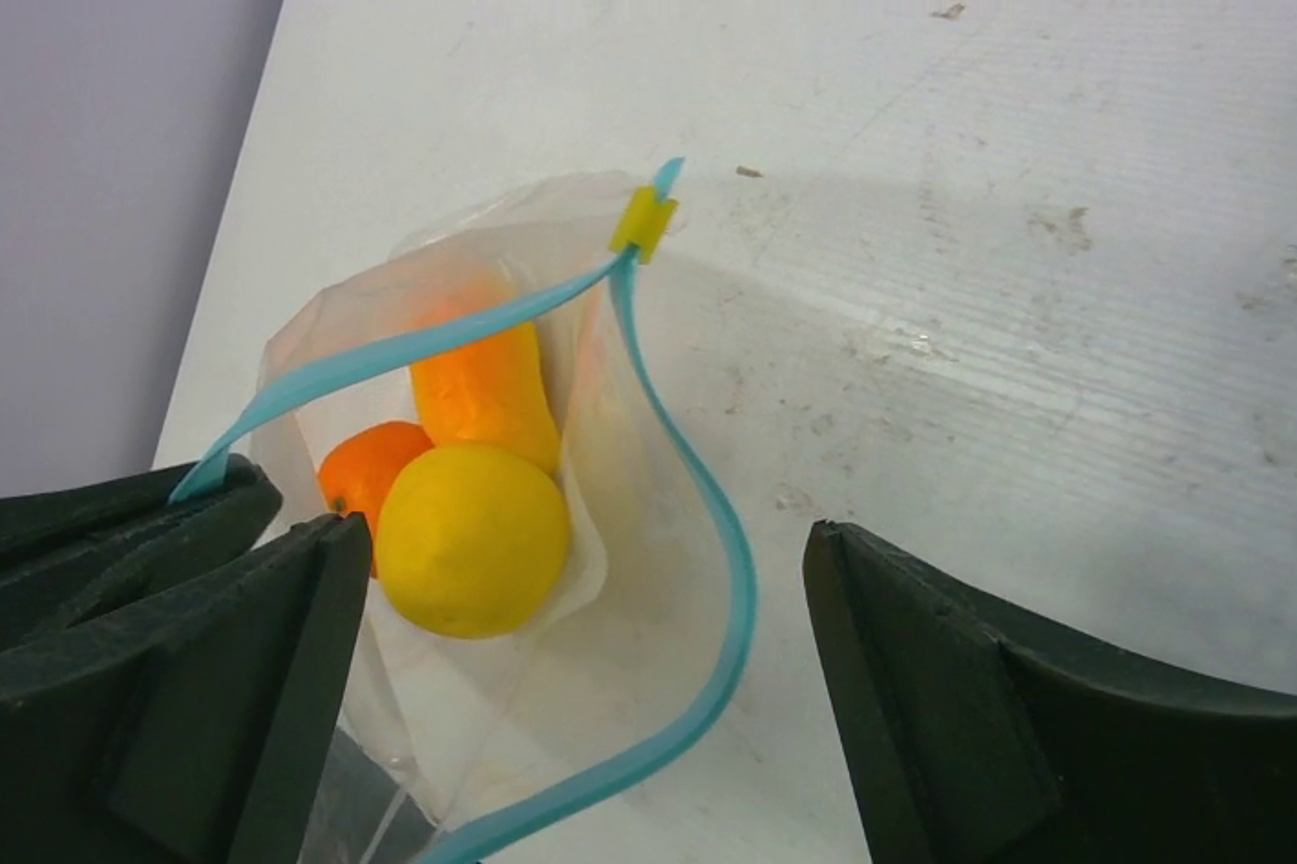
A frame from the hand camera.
**Question:** Suppose the image is mirrored across its vertical midline. Is the orange fruit near (362, 466) then left or right of centre?
**Answer:** right

**Question:** Suppose the orange fruit near (362, 466) moved straight down the image without any sideways drift. Would it end up in the right half of the frame?
**Answer:** no

